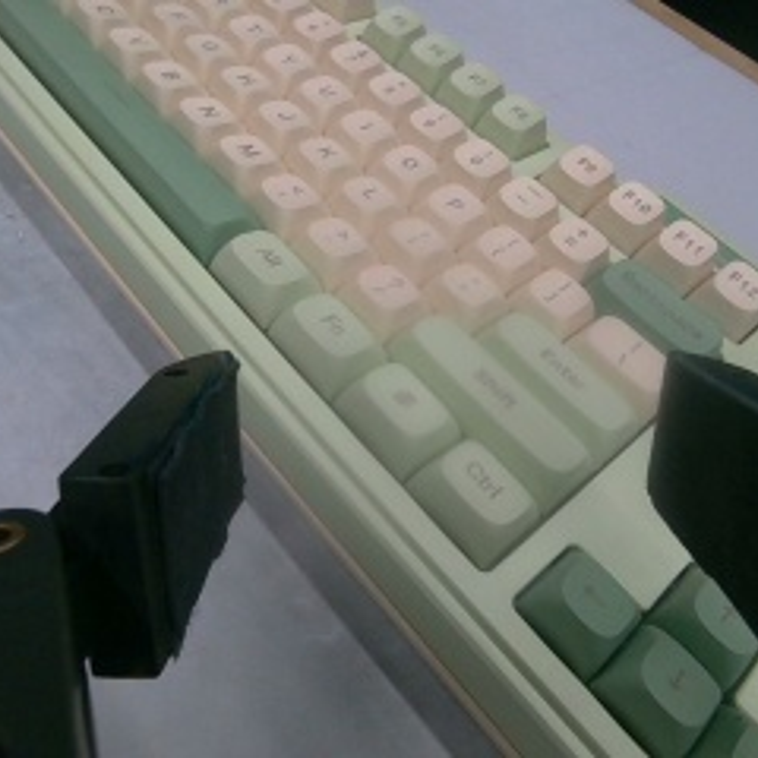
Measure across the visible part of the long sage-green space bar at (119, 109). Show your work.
True size ≈ 1.8 cm
Opposite edges: (88, 138), (137, 93)
Apparent size = √((137 - 88)² + (138 - 93)²) = 67 px
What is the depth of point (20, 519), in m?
0.07
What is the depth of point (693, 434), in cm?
9.1
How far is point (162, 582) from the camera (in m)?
0.07
